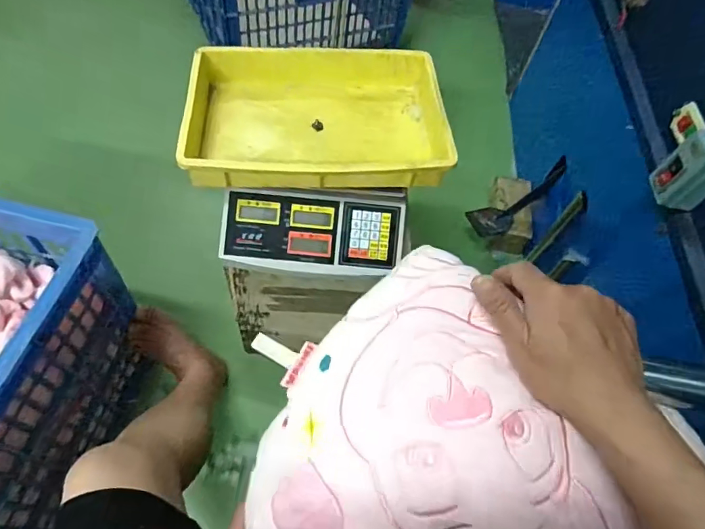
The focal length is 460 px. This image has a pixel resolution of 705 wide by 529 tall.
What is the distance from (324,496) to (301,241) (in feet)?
1.237

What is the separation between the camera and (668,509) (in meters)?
0.289

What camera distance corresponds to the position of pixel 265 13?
130.9cm

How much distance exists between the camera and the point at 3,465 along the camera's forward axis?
0.607 m

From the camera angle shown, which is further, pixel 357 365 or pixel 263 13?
pixel 263 13

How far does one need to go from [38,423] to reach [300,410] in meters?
0.510

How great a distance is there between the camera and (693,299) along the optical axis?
63.6 centimetres

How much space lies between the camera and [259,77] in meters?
0.716

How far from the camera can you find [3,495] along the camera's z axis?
62.5cm

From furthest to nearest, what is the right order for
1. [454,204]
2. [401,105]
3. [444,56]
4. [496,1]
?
[444,56], [496,1], [454,204], [401,105]

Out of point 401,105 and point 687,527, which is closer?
point 687,527

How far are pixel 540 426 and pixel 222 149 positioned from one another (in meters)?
0.518

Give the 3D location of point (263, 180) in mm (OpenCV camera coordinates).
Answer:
(-121, -115, 616)

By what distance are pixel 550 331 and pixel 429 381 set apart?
92 millimetres

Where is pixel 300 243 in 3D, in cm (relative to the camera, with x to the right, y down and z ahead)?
(-7.6, -3.1, 66.1)

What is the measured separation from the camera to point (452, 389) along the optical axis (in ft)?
1.120

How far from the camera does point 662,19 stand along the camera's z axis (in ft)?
2.643

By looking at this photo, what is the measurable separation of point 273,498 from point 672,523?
267 mm

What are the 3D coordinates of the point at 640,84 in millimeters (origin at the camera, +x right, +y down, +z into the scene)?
(521, -328, 840)

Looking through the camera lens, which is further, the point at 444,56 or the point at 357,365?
the point at 444,56

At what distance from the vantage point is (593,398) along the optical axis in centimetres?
31.5

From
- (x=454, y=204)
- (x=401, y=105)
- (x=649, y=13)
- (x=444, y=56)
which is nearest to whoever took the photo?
(x=401, y=105)

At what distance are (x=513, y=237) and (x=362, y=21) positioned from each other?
0.856m
